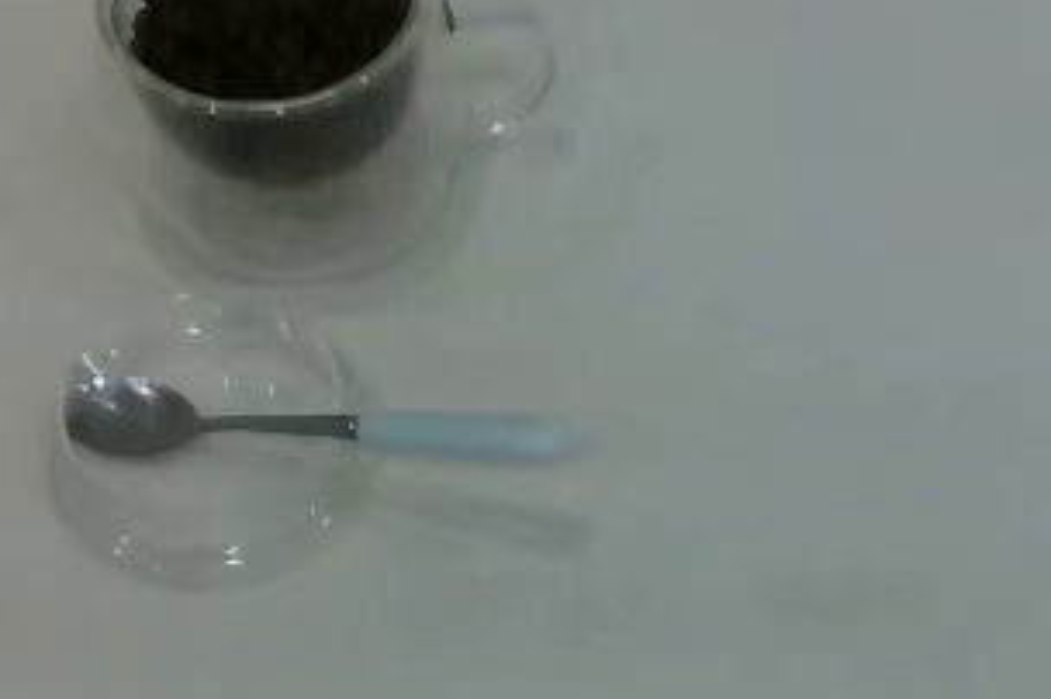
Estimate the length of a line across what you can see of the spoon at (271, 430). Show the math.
Physical span: about 13.5 cm
Edges: (63, 409), (565, 460)
Span in pixels = sqrt((565 - 63)^2 + (460 - 409)^2) = 505 px
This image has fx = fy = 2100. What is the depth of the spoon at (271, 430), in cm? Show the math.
Distance = focal length * physical span / span in pixels = 2100 * 13.5 / 505 = 56.1 cm
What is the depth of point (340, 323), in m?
0.591
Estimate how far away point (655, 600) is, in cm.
54.4
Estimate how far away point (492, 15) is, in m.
0.657
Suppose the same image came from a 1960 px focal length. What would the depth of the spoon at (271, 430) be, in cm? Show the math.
Distance = focal length * physical span / span in pixels = 1960 * 13.5 / 505 = 52.4 cm
